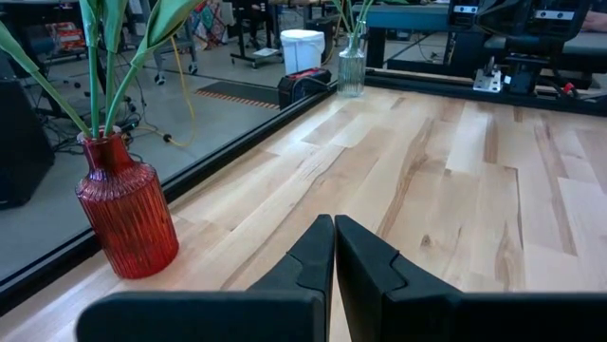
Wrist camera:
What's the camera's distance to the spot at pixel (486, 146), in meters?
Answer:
It's roughly 0.468 meters from the lens.
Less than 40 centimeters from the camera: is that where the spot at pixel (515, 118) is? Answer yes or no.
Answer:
No.
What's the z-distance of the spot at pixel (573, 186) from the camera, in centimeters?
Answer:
Maybe 37.6 centimeters.
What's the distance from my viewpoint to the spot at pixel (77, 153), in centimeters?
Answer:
Around 226.7 centimeters.
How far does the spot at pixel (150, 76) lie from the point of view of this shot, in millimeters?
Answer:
I'd say 3972 millimeters.
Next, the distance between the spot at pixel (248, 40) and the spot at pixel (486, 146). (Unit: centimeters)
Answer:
My estimate is 530.2 centimeters.
